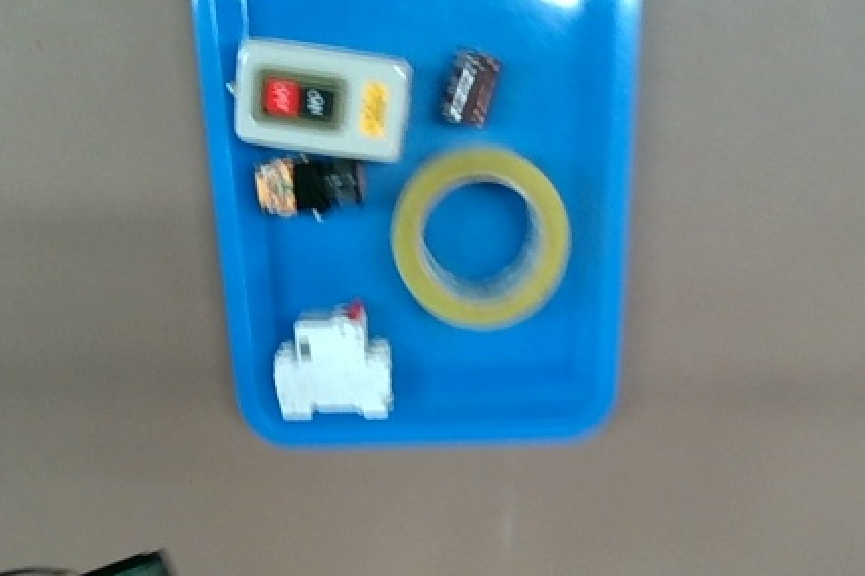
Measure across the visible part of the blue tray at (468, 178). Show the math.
Real size ≈ 26.2 cm
Opposite edges: (212, 186), (627, 174)
Size in the image = √((627 - 212)² + (186 - 174)²) = 415 px
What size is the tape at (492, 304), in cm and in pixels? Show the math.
Real size ≈ 11.3 cm
Opposite edges: (481, 148), (481, 328)
Size in the image = 328 - 148 = 180 px
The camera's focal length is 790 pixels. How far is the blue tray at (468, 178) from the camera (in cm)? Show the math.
Distance from the camera = focal length × real size / size in the image = 790 × 26.2 / 415 = 49.9 cm
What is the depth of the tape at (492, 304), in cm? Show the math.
Distance from the camera = focal length × real size / size in the image = 790 × 11.3 / 180 = 49.6 cm
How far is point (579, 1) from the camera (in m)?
0.480
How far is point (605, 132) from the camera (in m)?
0.487
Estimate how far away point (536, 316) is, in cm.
55.5
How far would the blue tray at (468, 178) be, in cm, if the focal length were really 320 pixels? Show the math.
Distance from the camera = focal length × real size / size in the image = 320 × 26.2 / 415 = 20.2 cm
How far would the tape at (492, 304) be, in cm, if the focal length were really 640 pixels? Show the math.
Distance from the camera = focal length × real size / size in the image = 640 × 11.3 / 180 = 40.2 cm
